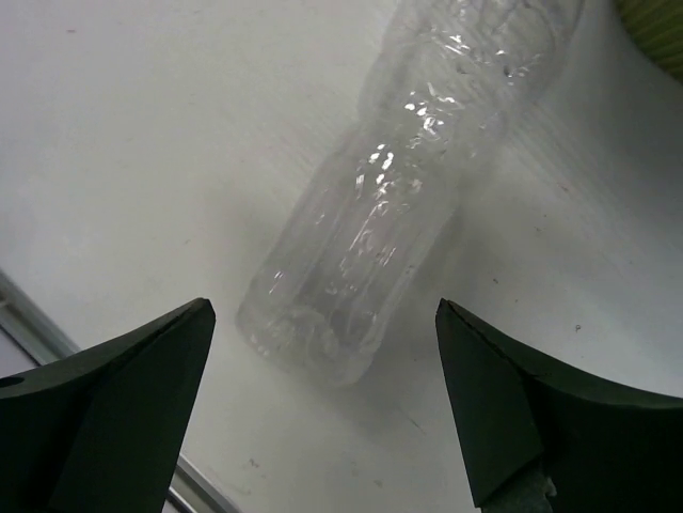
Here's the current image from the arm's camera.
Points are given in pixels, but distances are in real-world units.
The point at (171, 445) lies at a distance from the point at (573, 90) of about 7.8 inches.
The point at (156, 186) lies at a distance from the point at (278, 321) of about 4.2 inches.
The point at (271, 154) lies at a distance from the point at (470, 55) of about 4.1 inches.
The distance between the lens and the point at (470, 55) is 7.0 inches.
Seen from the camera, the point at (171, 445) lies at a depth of 4.5 inches.
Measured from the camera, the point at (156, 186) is 9.6 inches away.
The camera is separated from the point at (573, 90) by 6.8 inches.
